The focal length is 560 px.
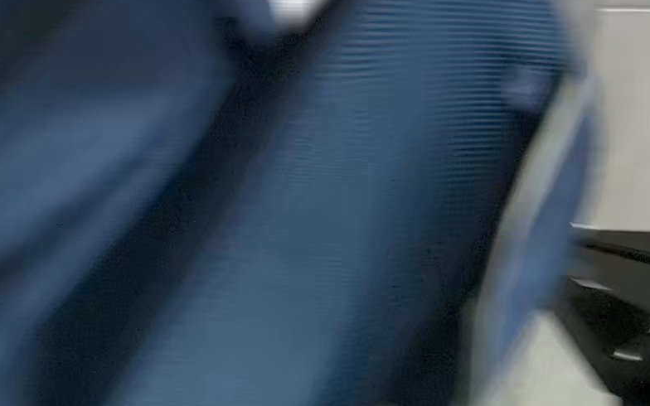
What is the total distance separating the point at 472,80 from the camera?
0.224 m

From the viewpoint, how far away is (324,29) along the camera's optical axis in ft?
0.561

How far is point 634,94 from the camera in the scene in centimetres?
80.9

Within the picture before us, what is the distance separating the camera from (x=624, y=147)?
0.815 meters

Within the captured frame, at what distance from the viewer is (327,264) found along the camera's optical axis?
0.624 ft

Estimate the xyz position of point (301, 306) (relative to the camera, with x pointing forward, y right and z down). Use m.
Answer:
(0.185, -0.009, 0.030)

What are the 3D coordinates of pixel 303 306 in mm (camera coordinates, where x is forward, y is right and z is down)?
(186, -9, 30)

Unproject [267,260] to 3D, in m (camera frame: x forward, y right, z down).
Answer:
(0.168, -0.018, 0.015)

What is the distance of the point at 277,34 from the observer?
164mm

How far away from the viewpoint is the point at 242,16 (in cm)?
15.6

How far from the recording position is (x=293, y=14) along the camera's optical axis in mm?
162

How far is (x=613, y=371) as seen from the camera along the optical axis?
0.290 metres
